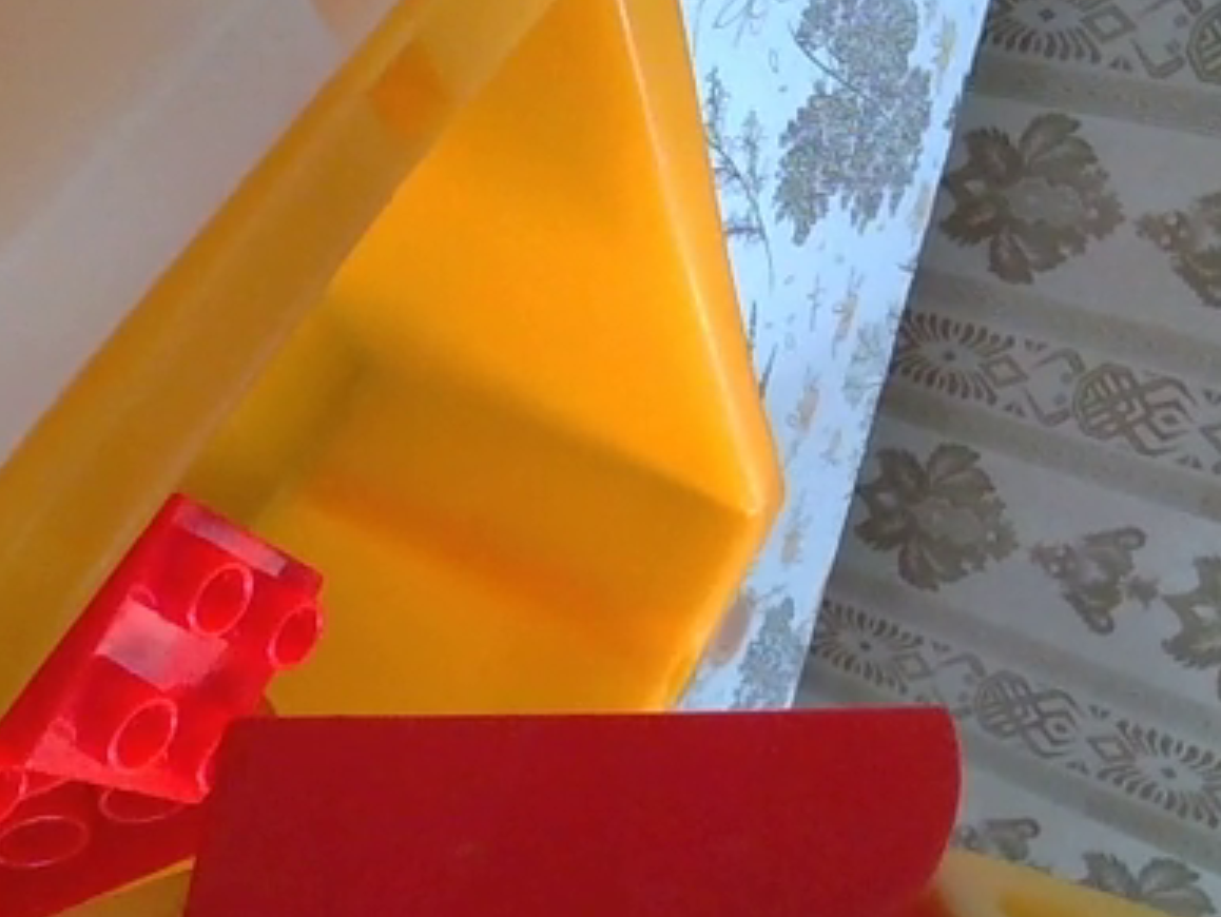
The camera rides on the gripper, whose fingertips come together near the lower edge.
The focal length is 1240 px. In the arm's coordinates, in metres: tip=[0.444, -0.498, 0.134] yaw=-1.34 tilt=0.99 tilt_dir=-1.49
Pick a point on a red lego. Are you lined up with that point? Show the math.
Red lego: at (175, 652)
Where the gripper would land if lowered vertically: (578, 914)
Gap right in the image: about 0.010 m, after correcting for the viewing angle (in raw pixels, the point is left of the landing spot)
Gap up in the image: about -0.009 m, after correcting for the viewing angle (in raw pixels, the point is above the landing spot)
Image right, in the arm's axes = (cos(yaw), sin(yaw)) = (cos(-1.34), sin(-1.34)) = (0.229, -0.973)
Image up, in the arm's axes = (-sin(yaw), cos(yaw)) = (0.973, 0.229)
Move = gap right * image right + gap up * image up = 0.010 * (0.229, -0.973) + (-0.009) * (0.973, 0.229) = (-0.006, -0.012) m
New position = tip + move = (0.444, -0.498) + (-0.006, -0.012) = (0.438, -0.510) m
Distance to move = sqrt((-0.006)^2 + (-0.012)^2) = 0.013 m
Lined up (within 0.02 m)? 0.013 < 0.02, so yes
